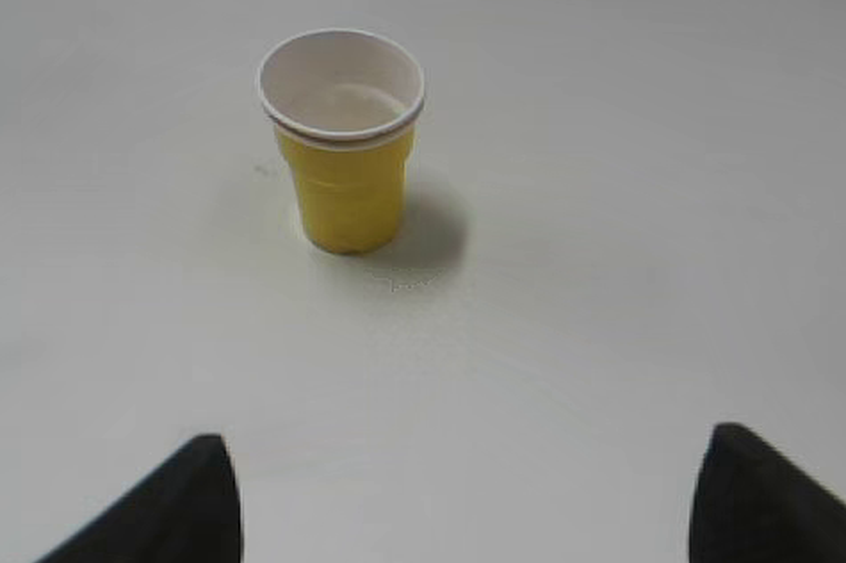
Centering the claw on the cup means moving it 0.054 m left and 0.004 m up.
